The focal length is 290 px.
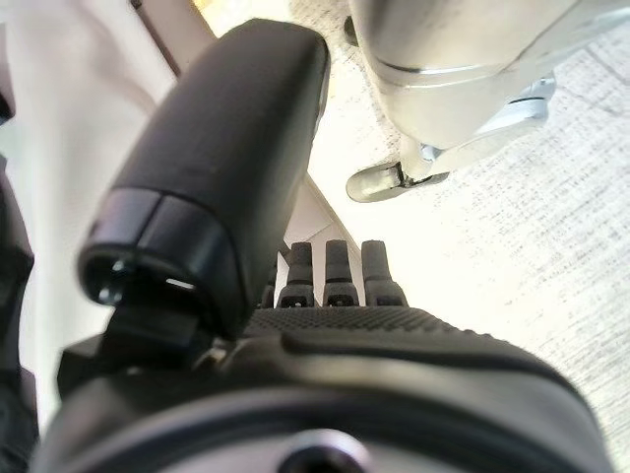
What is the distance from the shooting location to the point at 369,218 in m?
0.616

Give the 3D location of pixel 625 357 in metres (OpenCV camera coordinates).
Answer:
(0.596, 0.218, 0.514)

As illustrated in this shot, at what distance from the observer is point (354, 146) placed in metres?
0.619

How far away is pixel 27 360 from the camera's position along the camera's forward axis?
26.5cm

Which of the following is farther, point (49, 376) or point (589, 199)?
point (589, 199)

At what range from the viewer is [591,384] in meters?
0.532

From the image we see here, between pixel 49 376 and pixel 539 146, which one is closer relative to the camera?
pixel 49 376

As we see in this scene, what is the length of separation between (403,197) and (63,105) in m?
0.548

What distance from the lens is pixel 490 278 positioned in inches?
22.22

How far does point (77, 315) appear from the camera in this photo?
0.270 meters

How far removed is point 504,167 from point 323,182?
335mm

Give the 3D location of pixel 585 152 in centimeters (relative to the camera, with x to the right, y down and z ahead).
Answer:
(51.3, -14.4, 51.3)

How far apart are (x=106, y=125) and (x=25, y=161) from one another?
0.086 m

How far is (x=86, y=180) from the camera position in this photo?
0.301 meters

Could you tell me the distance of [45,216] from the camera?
283mm

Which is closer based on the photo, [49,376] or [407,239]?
[49,376]

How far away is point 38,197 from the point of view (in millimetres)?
286

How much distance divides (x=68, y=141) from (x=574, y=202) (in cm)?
76.2

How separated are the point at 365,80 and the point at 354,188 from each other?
0.225m

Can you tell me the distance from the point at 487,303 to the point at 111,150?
2.159 ft

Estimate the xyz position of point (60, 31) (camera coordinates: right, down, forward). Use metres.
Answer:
(-0.283, -0.250, 0.361)
